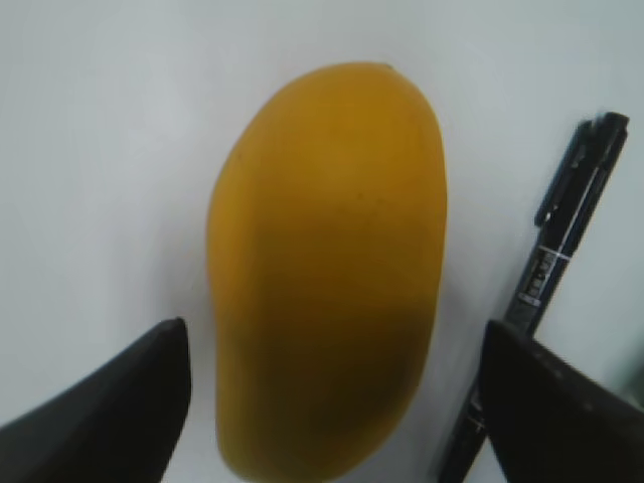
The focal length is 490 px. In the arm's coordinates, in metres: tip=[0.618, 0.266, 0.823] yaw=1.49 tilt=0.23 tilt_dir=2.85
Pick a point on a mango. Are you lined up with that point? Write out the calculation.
Mango: at (327, 266)
Going straight down, the gripper lands at: (331, 355)
Offset right in the picture ≈ -0.001 m
Offset up in the picture ≈ 0.024 m
Picture right, in the arm's axes = (cos(yaw), sin(yaw)) = (cos(1.49), sin(1.49)) = (0.081, 0.997)
Picture up, in the arm's axes = (-sin(yaw), cos(yaw)) = (-0.997, 0.081)
Move = offset right * picture right + offset up * picture up = -0.001 * (0.081, 0.997) + 0.024 * (-0.997, 0.081) = (-0.024, 0.001) m
New position = tip + move = (0.618, 0.266) + (-0.024, 0.001) = (0.594, 0.267) m
Distance to move = sqrt((-0.024)^2 + 0.001^2) = 0.024 m
Lined up (within 0.02 m)? 0.024 >= 0.02, so no
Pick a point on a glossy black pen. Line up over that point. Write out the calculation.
Glossy black pen: at (548, 277)
Going straight down, the gripper lands at: (331, 355)
Offset right in the picture ≈ 0.072 m
Offset up in the picture ≈ 0.010 m
Picture right, in the arm's axes = (cos(yaw), sin(yaw)) = (cos(1.49), sin(1.49)) = (0.081, 0.997)
Picture up, in the arm's axes = (-sin(yaw), cos(yaw)) = (-0.997, 0.081)
Move = offset right * picture right + offset up * picture up = 0.072 * (0.081, 0.997) + 0.010 * (-0.997, 0.081) = (-0.004, 0.073) m
New position = tip + move = (0.618, 0.266) + (-0.004, 0.073) = (0.614, 0.339) m
Distance to move = sqrt((-0.004)^2 + 0.073^2) = 0.073 m
Lined up already (within 0.02 m)? 0.073 >= 0.02, so no
